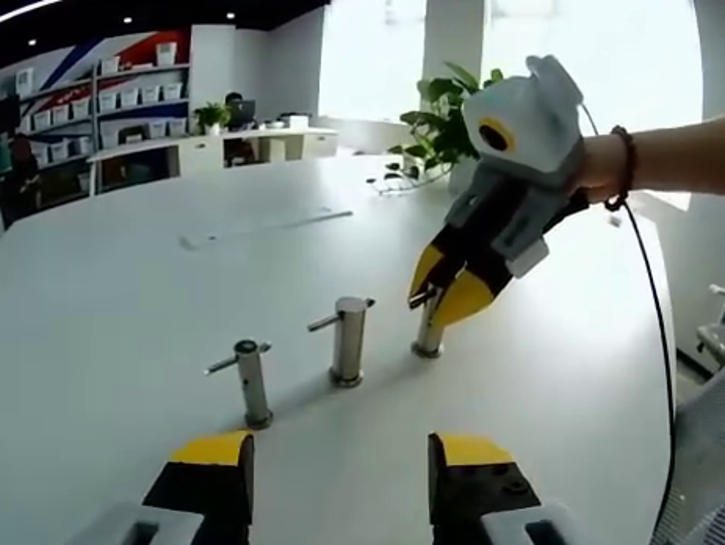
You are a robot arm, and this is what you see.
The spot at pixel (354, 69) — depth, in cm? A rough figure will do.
approximately 352cm

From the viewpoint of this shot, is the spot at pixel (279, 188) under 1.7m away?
yes

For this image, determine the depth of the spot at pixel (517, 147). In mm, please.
approximately 178mm

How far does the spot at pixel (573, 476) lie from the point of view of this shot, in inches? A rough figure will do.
approximately 6in

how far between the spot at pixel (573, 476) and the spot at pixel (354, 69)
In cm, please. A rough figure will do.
approximately 426cm

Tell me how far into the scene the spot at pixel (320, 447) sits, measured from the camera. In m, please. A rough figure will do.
approximately 0.18m

